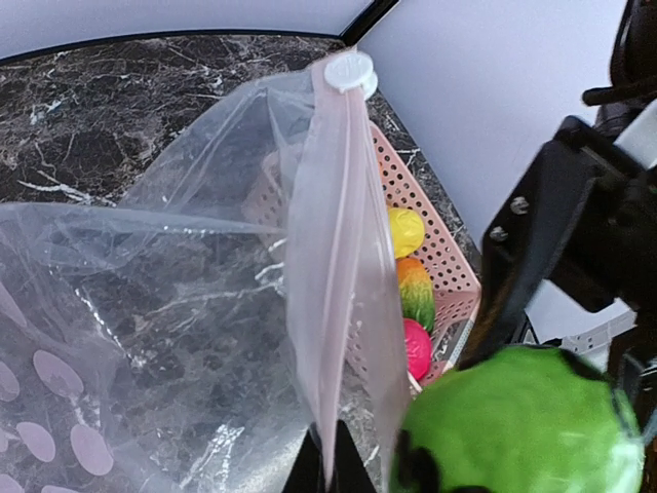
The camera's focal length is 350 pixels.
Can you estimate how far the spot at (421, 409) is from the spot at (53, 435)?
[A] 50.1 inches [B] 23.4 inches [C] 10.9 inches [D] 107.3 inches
[C]
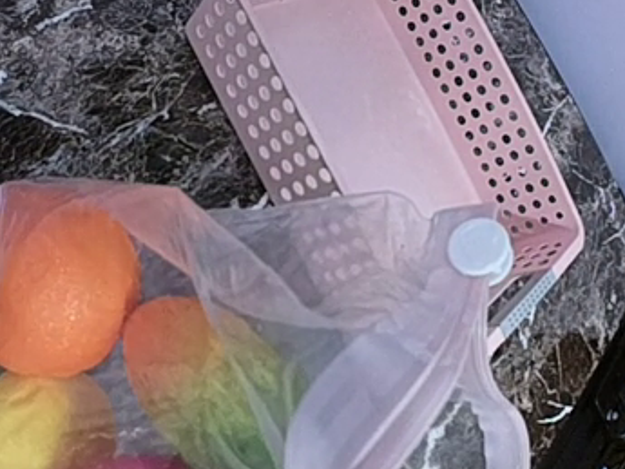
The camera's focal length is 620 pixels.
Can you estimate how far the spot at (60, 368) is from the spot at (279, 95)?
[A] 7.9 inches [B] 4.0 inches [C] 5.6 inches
[A]
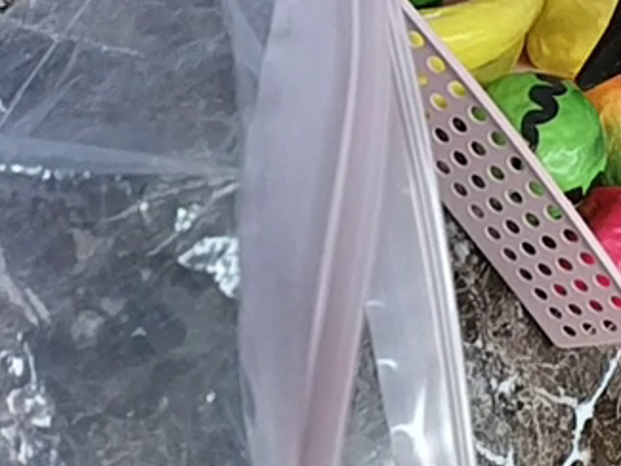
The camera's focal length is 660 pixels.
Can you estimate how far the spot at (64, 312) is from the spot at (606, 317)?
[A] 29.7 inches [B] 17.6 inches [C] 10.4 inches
[C]
